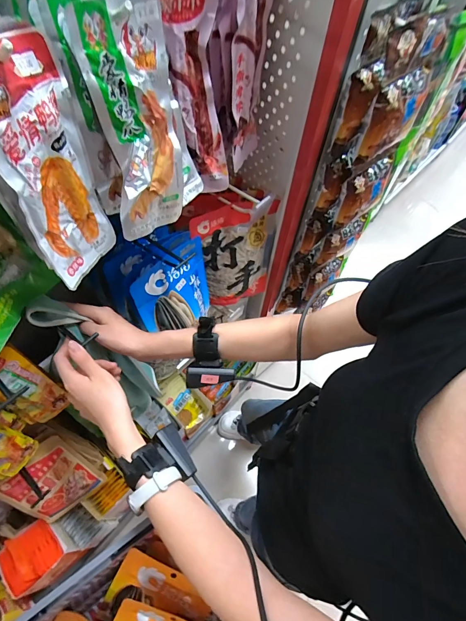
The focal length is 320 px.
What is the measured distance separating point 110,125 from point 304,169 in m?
0.401

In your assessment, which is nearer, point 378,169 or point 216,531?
point 216,531

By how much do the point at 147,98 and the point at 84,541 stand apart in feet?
3.243

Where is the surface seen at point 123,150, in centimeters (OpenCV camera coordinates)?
(-10.8, -15.4, 32.8)

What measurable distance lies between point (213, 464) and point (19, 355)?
100.5cm

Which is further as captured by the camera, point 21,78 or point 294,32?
point 294,32

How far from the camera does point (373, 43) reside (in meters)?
0.445

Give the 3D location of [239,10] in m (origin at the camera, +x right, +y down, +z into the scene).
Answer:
(0.007, -0.344, 0.409)

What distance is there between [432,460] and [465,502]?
2.7 cm

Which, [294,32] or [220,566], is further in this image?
[294,32]

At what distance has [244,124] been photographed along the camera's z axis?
1.703 feet

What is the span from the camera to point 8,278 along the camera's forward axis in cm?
37.9

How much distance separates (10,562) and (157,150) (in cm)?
94.5

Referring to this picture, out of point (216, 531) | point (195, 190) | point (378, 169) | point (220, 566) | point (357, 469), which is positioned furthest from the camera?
point (378, 169)

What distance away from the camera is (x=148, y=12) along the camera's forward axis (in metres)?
0.297

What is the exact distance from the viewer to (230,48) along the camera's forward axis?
0.434 metres

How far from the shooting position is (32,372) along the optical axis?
47.9cm

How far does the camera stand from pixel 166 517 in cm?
30.3

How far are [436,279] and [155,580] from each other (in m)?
0.556

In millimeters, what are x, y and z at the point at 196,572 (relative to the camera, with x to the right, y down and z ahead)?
(-34, 245, 275)

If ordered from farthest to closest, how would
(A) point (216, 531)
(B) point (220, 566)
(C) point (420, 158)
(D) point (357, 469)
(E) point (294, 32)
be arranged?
(C) point (420, 158)
(E) point (294, 32)
(A) point (216, 531)
(B) point (220, 566)
(D) point (357, 469)

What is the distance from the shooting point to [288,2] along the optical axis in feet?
1.497

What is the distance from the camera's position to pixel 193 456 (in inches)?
48.87
